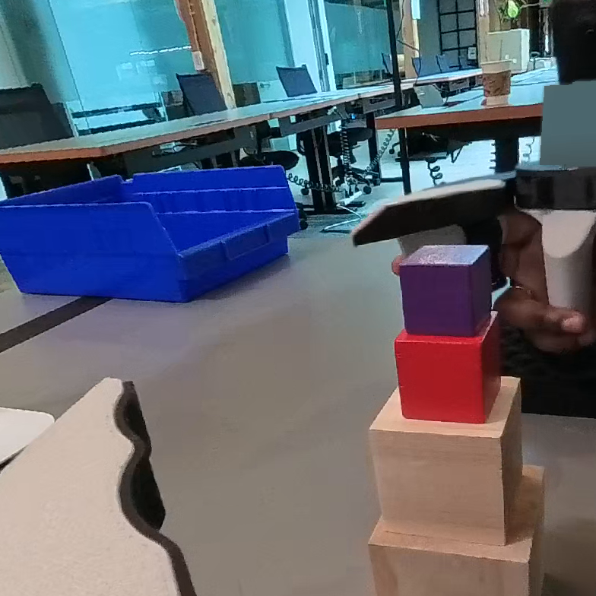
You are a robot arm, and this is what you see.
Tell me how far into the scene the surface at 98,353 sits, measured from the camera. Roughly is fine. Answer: 22 inches
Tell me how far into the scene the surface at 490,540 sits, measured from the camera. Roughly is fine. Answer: 7 inches
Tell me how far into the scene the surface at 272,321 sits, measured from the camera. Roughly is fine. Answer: 22 inches
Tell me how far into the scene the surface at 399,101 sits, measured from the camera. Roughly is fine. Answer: 91 inches
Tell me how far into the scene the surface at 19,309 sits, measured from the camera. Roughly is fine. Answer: 29 inches
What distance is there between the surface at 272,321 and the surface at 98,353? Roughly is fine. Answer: 6 inches
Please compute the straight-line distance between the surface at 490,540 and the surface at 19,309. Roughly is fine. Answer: 27 inches
